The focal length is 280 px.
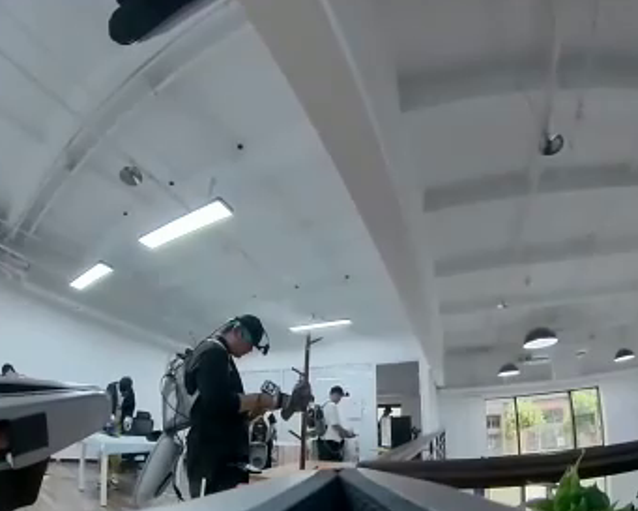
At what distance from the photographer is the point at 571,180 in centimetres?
281.5

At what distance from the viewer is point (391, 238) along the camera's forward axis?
167.5 centimetres

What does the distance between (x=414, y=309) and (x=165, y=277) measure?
478.5cm

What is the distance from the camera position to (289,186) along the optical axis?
3.459 meters

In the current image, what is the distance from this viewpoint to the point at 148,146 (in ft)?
9.397

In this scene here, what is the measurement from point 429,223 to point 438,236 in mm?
352

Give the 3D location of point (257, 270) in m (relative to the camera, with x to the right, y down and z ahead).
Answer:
(-1.101, 0.246, 5.075)

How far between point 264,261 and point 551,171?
427.7 centimetres

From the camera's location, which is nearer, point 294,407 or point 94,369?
point 294,407

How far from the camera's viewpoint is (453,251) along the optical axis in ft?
14.009

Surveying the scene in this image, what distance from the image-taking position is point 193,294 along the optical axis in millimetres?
5872

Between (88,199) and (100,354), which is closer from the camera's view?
(88,199)

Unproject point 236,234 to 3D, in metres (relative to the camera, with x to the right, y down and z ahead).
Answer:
(-1.215, -0.328, 4.251)

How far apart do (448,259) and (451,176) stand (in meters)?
1.683

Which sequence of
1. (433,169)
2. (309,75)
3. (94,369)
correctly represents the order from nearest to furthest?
(309,75)
(433,169)
(94,369)

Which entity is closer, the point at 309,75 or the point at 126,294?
the point at 309,75

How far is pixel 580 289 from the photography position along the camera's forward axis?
4396mm

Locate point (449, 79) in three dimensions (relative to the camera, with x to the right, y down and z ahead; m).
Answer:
(1.059, -1.548, 2.223)

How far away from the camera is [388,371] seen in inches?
211.72

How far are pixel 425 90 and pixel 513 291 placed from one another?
13.916 ft

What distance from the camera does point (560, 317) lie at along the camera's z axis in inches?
196.94

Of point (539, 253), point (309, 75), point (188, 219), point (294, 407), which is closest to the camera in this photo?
point (309, 75)

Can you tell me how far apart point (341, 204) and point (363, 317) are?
3354 mm
